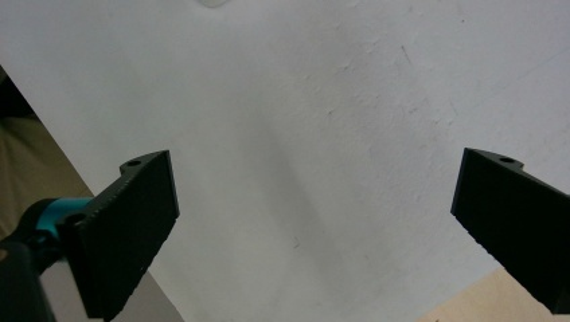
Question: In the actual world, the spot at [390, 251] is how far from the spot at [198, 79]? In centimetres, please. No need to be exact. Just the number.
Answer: 18

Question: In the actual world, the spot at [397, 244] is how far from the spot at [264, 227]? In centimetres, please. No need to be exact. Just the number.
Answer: 10

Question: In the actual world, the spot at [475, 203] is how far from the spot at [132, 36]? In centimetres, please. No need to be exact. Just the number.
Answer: 21

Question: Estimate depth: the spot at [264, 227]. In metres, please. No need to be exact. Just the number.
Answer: 0.21

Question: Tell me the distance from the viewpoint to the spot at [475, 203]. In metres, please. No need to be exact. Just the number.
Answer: 0.09

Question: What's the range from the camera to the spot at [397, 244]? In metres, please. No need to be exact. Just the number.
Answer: 0.22

